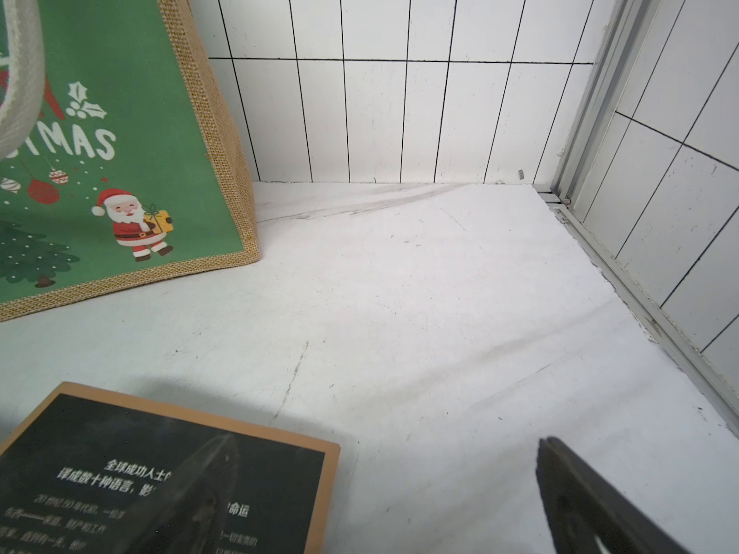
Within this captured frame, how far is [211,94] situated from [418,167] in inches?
11.39

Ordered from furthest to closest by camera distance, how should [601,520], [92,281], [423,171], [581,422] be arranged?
1. [423,171]
2. [92,281]
3. [581,422]
4. [601,520]

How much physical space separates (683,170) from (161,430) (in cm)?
46.6

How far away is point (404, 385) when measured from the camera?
0.21 meters

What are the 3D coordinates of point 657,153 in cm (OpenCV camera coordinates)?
(31.1, -12.4, 31.7)

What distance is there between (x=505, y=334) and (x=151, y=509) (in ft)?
0.75

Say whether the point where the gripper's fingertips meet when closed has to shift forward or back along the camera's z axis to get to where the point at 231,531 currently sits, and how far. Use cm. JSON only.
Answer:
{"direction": "forward", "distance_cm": 4.1}

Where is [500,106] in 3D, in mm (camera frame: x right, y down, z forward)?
(177, -214, 408)

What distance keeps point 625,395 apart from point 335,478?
19.3 centimetres

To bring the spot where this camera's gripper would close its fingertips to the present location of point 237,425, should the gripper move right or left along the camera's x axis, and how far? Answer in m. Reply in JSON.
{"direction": "left", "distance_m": 0.075}

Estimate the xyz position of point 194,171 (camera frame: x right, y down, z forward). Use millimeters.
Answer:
(-139, -78, 255)

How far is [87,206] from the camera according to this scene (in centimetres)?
24.5

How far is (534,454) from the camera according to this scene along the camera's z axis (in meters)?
0.17

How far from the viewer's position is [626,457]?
169mm

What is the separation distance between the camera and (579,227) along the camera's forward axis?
1.287 ft

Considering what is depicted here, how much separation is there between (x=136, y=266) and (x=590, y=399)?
1.191 ft

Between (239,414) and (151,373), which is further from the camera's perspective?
(151,373)

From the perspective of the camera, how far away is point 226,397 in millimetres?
204

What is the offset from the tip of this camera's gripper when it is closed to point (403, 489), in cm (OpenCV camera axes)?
(1.3, 5.4, 6.8)

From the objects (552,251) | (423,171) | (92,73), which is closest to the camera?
(92,73)

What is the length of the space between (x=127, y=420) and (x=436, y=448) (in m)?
0.16

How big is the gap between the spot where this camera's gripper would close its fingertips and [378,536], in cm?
8.7

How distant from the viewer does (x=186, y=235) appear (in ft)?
0.91

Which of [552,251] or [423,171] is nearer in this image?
[552,251]

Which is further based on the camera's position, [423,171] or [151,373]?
[423,171]

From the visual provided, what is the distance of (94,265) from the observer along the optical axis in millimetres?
265

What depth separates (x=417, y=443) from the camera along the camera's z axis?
0.588ft
